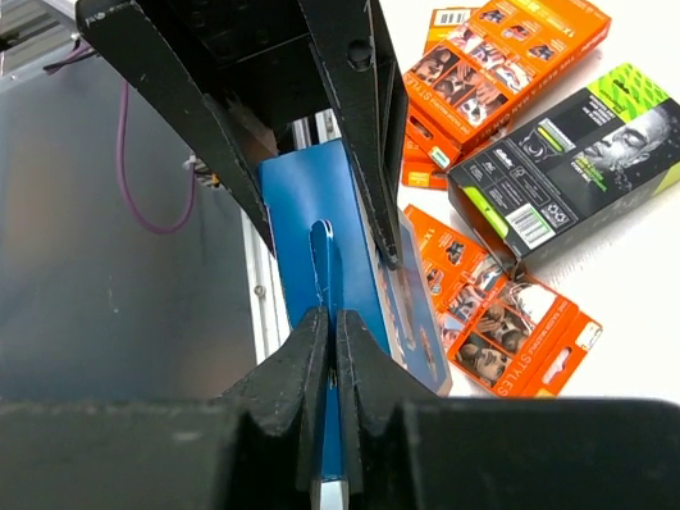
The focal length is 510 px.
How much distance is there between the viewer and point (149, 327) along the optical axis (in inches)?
22.61

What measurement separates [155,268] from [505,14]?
46.4 centimetres

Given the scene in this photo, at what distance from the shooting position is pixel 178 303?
0.570 metres

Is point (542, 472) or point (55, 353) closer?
point (542, 472)

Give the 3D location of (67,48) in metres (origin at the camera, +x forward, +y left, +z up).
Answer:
(0.780, 0.432, 0.328)

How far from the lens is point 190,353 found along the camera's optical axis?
54.6cm

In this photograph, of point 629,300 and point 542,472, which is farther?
point 629,300

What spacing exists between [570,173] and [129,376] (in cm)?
49.3

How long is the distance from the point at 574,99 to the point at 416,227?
0.561 ft

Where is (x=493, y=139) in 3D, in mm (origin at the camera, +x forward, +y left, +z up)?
(470, -144, 108)

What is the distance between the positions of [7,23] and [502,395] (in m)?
1.001

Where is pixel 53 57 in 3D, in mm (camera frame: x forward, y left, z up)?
(786, 458, 316)

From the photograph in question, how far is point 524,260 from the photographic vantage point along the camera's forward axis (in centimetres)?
39.0

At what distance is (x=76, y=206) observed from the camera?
2.200ft

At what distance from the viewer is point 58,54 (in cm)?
78.3

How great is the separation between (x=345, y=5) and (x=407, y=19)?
0.480 m

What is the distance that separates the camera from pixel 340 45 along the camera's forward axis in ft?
0.482

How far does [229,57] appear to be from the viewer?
6.80 inches

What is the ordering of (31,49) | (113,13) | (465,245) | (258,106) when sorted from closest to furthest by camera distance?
(113,13) → (258,106) → (465,245) → (31,49)

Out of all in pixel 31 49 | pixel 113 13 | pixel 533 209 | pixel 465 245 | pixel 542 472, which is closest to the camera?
pixel 542 472

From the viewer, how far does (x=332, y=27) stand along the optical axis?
0.144 m

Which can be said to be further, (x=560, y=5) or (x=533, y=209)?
(x=560, y=5)

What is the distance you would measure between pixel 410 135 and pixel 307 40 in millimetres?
337
